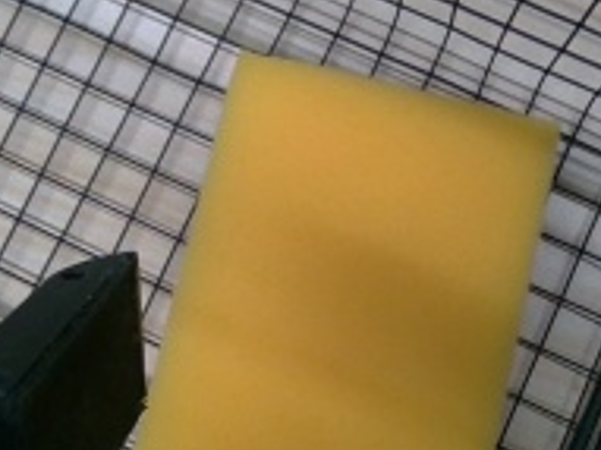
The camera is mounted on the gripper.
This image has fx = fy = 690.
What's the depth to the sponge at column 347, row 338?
I'd estimate 132 mm.
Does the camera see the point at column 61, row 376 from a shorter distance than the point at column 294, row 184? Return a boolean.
true
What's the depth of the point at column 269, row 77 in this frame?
About 141 mm.
